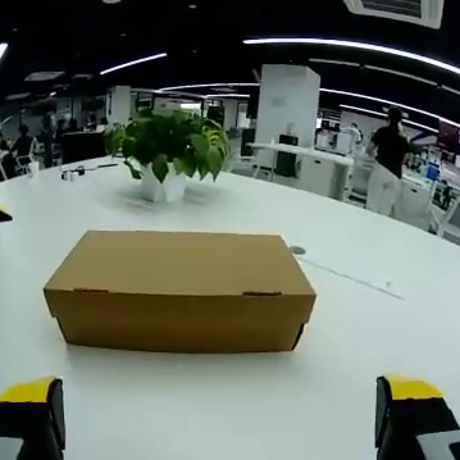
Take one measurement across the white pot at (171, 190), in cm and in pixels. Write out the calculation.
Real span ~ 14.1 cm
Edges: (141, 182), (186, 182)
Span in the image = 186 - 141 = 45 px
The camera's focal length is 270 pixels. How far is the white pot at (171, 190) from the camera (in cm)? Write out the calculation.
Distance from the camera = focal length * real span / span in the image = 270 * 14.1 / 45 = 84.6 cm
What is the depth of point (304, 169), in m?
3.030
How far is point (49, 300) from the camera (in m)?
0.256
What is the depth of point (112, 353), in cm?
29.6
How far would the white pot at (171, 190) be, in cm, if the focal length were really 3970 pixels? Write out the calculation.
Distance from the camera = focal length * real span / span in the image = 3970 * 14.1 / 45 = 1243.9 cm
